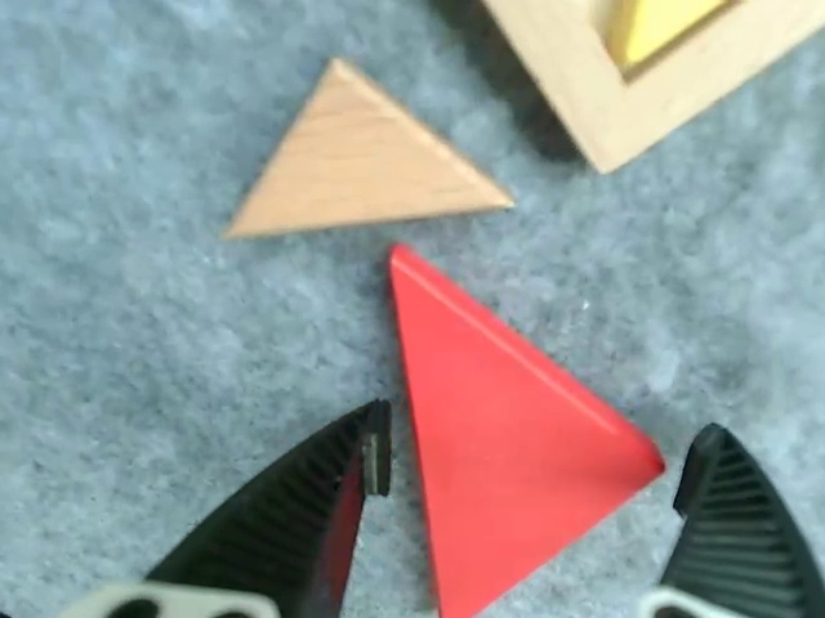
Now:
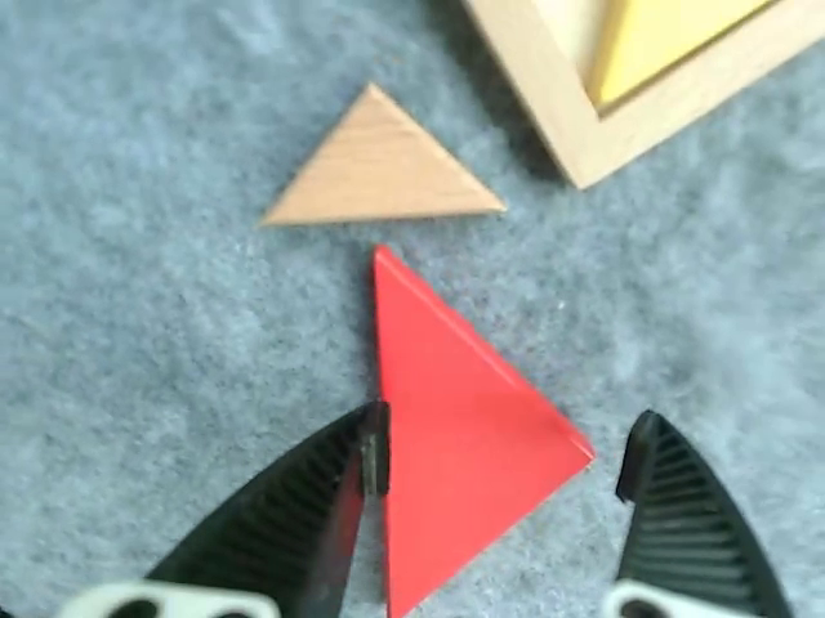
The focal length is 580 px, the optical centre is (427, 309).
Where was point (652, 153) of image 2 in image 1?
[695, 119]
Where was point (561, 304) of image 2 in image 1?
[585, 304]
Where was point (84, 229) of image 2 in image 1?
[35, 247]
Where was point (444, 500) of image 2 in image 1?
[458, 525]
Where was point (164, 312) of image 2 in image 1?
[135, 332]
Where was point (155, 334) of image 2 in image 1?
[129, 356]
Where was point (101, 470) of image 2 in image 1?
[95, 496]
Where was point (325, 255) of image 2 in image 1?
[306, 263]
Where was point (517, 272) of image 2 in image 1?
[531, 271]
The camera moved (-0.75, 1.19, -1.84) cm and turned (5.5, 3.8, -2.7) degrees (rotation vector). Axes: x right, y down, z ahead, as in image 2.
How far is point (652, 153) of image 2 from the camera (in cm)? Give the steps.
Same point in image 1: (695, 119)
Lens distortion: small
With the camera's turn undone = (695, 119) rotated by (-5.5, -3.8, 2.7) degrees = (651, 194)
Disparity in y = 194 - 153 = 41 px
Pixels from centre = 194 - 309 = -115 px
Depth = (focal length * move down - pixels from centre * move ahead) / disparity = (580 * 1.19 - (-115) * (-1.84)) / 41 = (690.2 - 211.6) / 41 = 478.6 / 41 = 11.7 cm
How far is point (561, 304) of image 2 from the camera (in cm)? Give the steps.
Same point in image 1: (585, 304)
Lens distortion: small
With the camera's turn undone = (585, 304) rotated by (-5.5, -3.8, 2.7) degrees = (544, 366)
Disparity in y = 366 - 304 = 62 px
Pixels from centre = 366 - 309 = 57 px
Depth = (focal length * move down - pixels from centre * move ahead) / disparity = (580 * 1.19 - 57 * (-1.84)) / 62 = (690.2 - (-104.88)) / 62 = 795.08 / 62 = 12.8 cm
